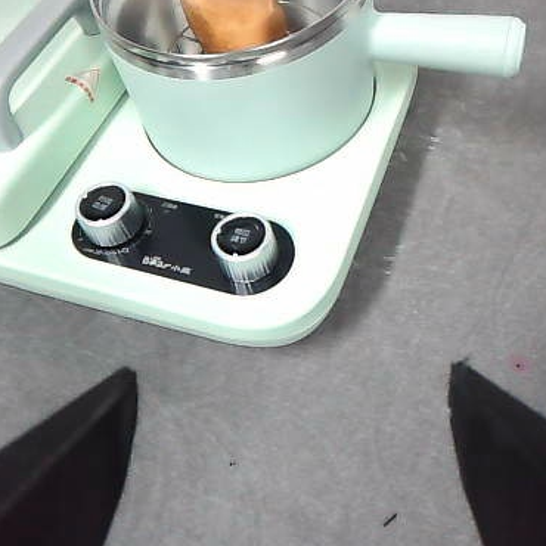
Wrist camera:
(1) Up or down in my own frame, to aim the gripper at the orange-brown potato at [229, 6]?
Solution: Up.
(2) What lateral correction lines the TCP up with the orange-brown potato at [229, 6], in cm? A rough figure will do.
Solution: 3 cm left.
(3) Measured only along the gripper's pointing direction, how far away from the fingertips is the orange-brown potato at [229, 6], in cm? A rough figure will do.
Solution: 28 cm.
